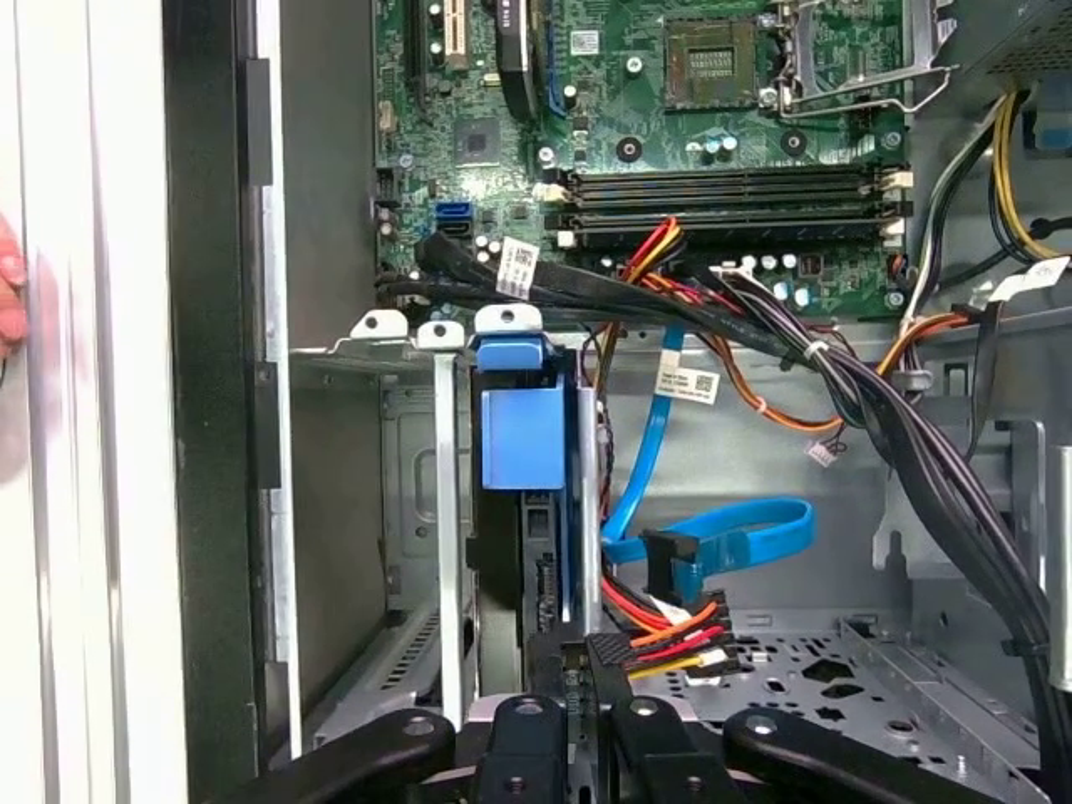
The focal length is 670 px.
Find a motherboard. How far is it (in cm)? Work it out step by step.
Position in the image: (548, 124)
Endpoints: (377, 159), (905, 159)
Apparent size = 905 − 377 = 528 px
True size ≈ 24.3 cm
Distance = focal length × true size / apparent size = 670 × 24.3 / 528 = 30.8 cm
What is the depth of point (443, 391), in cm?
17.7
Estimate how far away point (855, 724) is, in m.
0.230
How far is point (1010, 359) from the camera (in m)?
0.226
